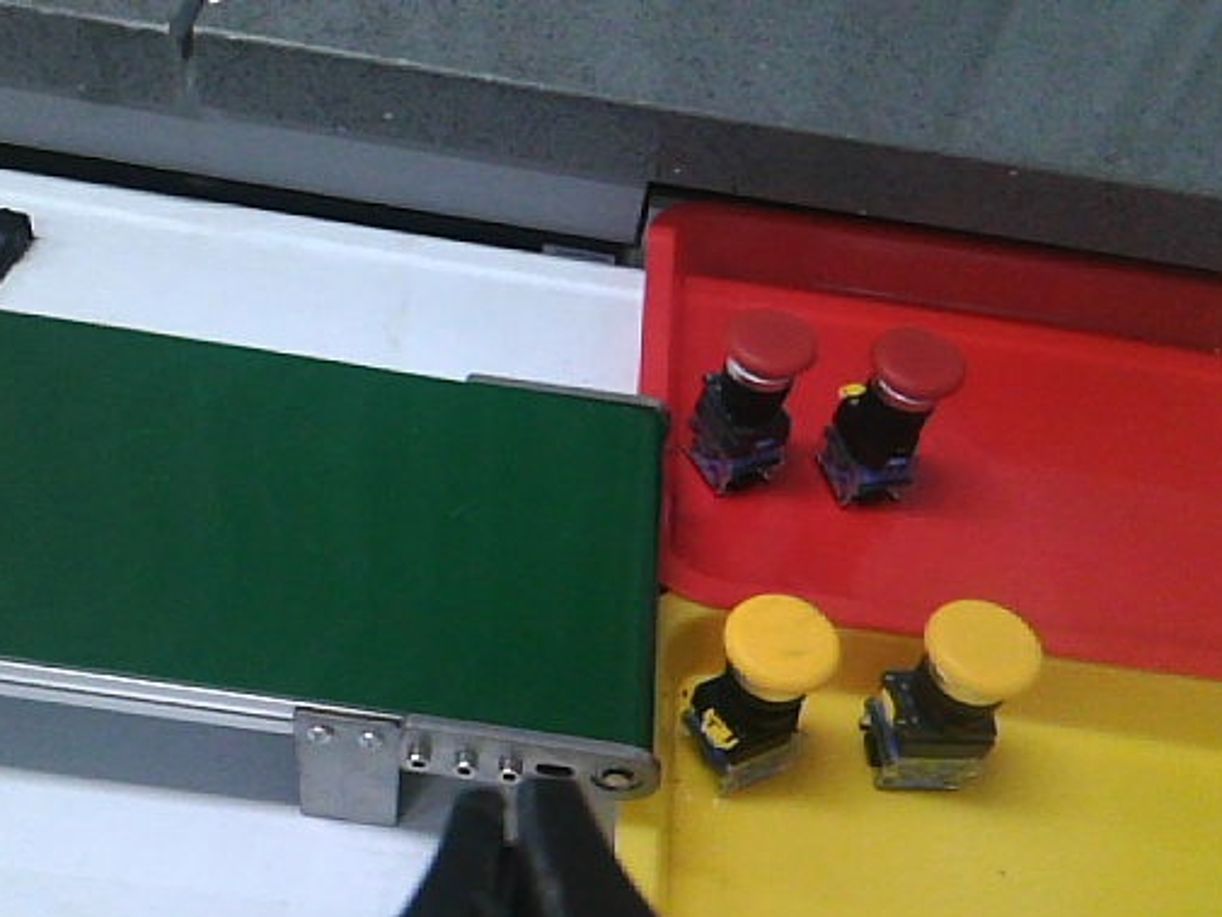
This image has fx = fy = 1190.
[request] What would you say the width of the yellow button at [777, 639] is in centimeters?
[reply] 3.6 centimeters
[request] Which one is closer to the lens, the yellow button at [777, 639] or the red tray at [1102, 489], in this image?
[reply] The closer one is the yellow button.
